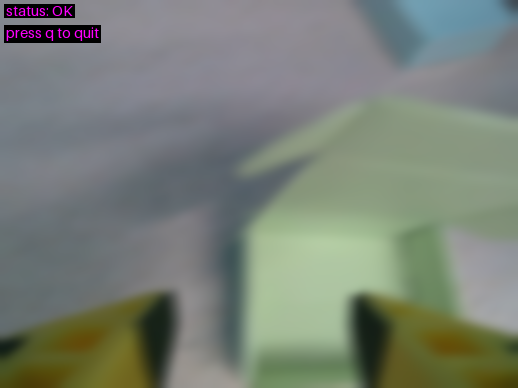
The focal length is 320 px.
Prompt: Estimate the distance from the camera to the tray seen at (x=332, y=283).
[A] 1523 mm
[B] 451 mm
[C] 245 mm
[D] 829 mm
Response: C

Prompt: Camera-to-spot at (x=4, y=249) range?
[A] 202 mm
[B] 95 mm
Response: A

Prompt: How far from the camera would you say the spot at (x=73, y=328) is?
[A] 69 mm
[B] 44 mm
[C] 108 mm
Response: A

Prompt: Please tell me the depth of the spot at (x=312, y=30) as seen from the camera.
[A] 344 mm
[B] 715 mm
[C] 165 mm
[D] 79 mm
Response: A

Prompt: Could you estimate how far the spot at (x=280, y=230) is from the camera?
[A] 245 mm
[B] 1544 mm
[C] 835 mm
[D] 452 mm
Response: A

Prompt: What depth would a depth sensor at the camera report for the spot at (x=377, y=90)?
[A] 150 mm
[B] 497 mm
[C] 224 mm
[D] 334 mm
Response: D

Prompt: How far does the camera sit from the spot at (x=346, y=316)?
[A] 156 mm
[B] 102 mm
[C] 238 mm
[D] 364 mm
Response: C

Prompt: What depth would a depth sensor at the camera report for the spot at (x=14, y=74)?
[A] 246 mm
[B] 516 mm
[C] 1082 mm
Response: A

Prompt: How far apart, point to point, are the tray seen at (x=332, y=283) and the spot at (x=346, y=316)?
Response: 27 mm

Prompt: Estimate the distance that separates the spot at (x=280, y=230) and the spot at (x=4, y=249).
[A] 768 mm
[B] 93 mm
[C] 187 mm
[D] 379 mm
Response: C

